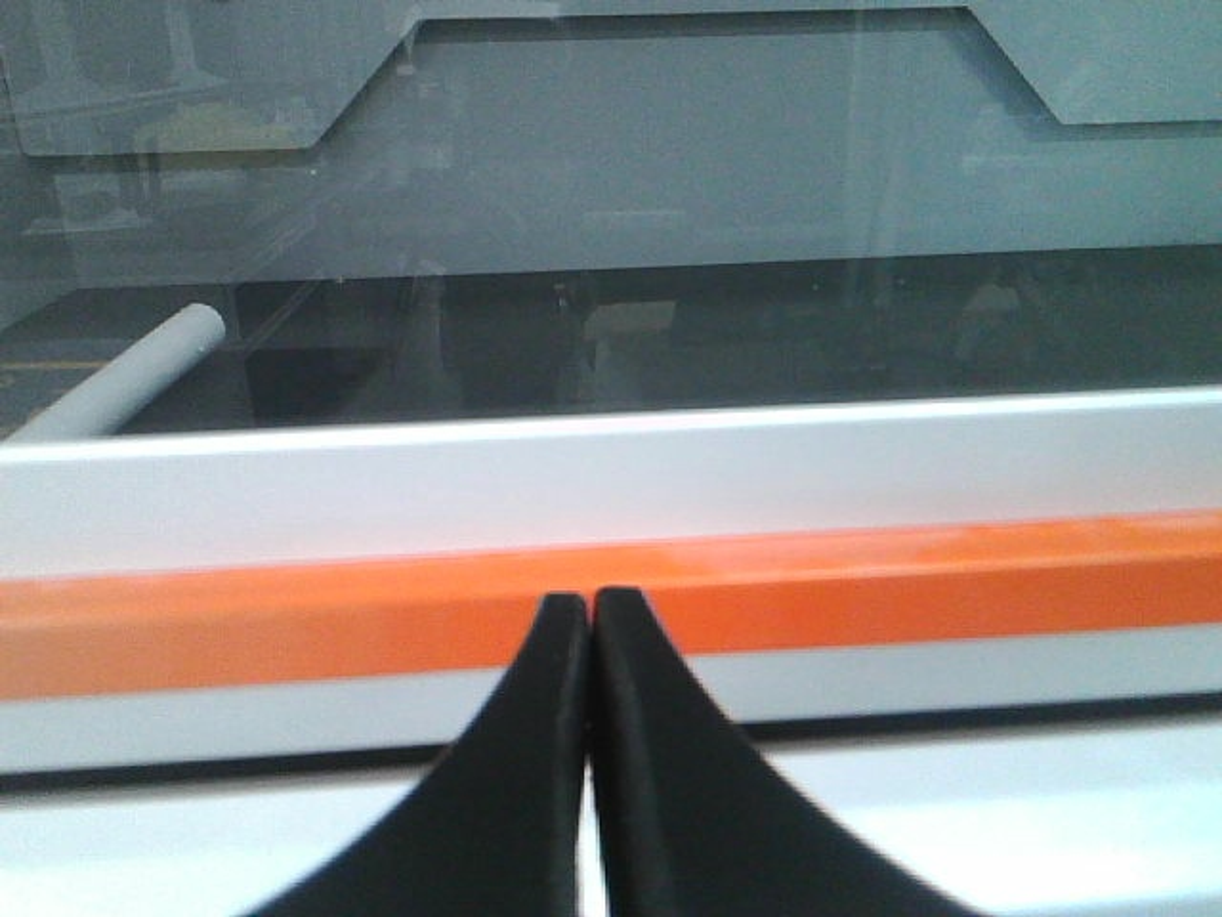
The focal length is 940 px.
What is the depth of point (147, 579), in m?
0.251
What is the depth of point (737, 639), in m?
0.247
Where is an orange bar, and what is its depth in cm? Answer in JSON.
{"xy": [210, 629], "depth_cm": 23.7}
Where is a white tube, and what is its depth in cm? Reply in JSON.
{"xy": [111, 396], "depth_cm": 57.7}
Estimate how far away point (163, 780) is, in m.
0.281
